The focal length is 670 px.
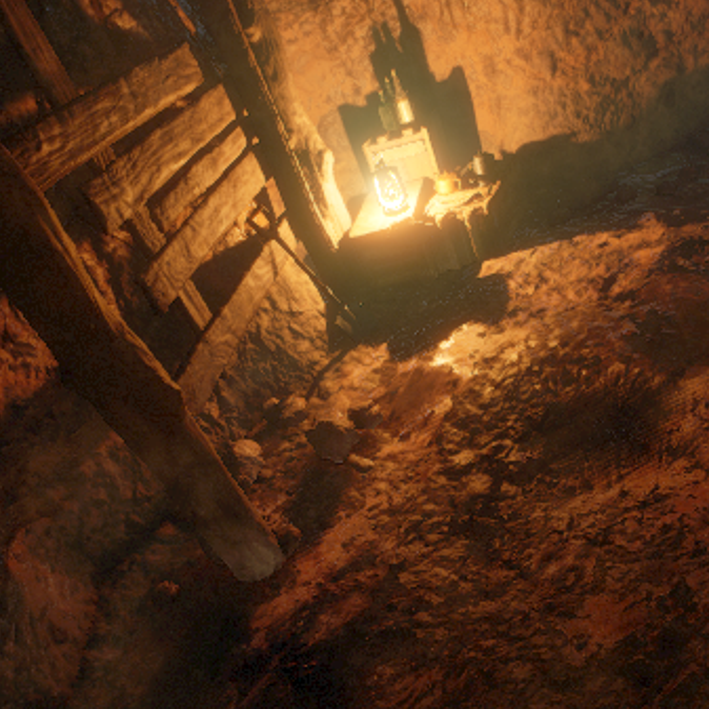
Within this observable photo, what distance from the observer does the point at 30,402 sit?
4106 millimetres

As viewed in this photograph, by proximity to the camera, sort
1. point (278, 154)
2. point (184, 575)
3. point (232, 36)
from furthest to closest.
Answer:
point (278, 154), point (232, 36), point (184, 575)

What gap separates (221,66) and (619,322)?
369cm

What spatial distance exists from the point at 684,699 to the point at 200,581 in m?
2.89

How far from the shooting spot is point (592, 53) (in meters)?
6.65

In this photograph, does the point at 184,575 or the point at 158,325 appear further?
the point at 158,325

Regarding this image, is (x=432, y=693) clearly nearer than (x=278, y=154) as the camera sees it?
Yes

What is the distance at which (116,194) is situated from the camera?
13.2 feet

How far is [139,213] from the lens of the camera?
168 inches

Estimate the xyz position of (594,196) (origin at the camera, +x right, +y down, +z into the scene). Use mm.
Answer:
(2250, -1431, 6305)

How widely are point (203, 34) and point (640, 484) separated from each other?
4.72m

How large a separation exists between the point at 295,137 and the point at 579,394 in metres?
3.39

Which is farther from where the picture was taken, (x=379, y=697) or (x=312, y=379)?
(x=312, y=379)

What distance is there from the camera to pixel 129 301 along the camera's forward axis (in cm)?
486

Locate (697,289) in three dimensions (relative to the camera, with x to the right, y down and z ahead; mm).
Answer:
(2380, -449, 4497)

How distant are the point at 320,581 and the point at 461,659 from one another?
3.74 ft

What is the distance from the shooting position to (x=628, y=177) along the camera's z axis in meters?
6.79

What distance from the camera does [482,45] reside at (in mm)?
6889

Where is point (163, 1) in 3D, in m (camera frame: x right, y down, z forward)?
(-1.27, -2.40, 5.48)

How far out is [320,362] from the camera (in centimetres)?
576

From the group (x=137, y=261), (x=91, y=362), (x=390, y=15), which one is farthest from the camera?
(x=390, y=15)

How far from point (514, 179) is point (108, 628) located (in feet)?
16.6

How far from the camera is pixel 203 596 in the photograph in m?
4.05
